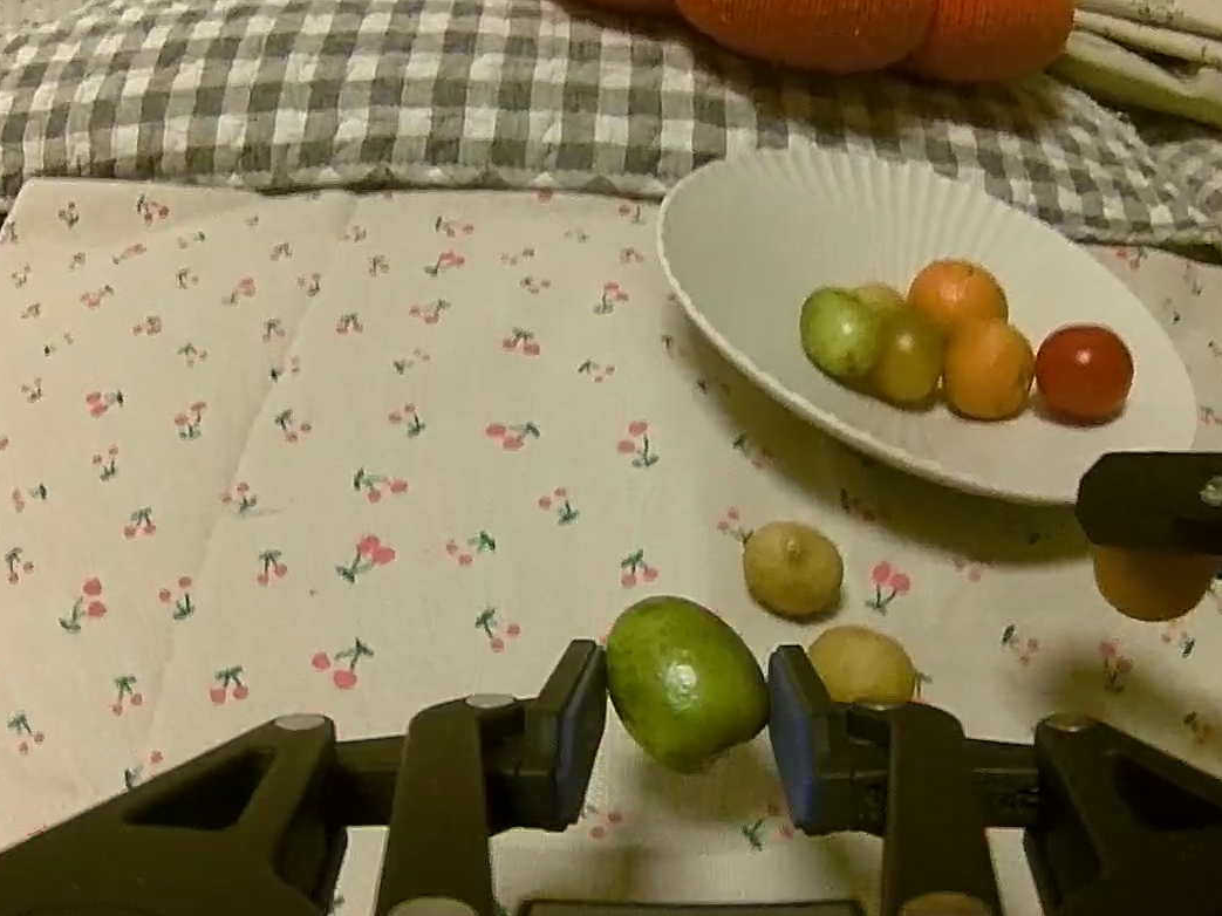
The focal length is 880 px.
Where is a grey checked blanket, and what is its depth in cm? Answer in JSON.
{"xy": [377, 43], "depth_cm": 36.7}
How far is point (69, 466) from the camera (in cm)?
23.1
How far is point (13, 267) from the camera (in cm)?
30.0
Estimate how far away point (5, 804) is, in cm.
15.2
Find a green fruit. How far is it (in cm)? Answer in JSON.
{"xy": [839, 328], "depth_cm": 27.9}
